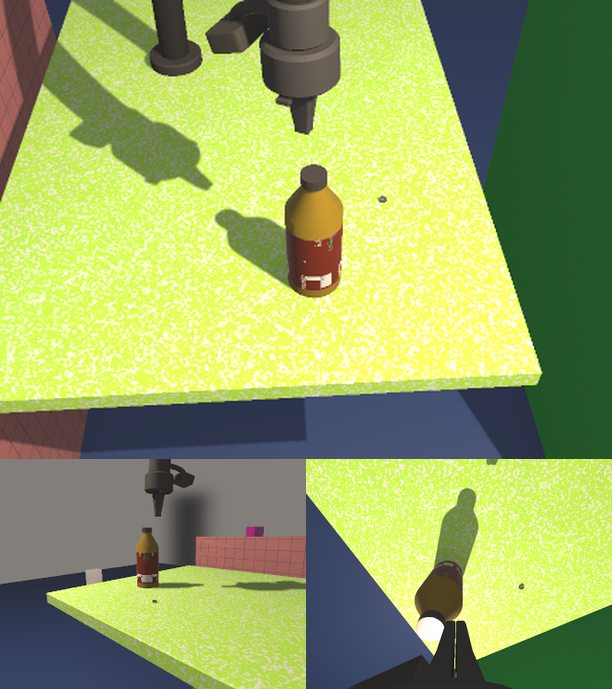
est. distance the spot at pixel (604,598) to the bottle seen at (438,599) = 389 mm
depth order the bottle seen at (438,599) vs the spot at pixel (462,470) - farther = the spot at pixel (462,470)
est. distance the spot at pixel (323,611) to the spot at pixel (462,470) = 1652 mm
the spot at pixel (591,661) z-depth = 464 mm
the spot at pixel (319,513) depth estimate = 1000 mm
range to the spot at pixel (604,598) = 319 mm
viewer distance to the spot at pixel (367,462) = 251 mm
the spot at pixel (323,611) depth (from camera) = 1247 mm
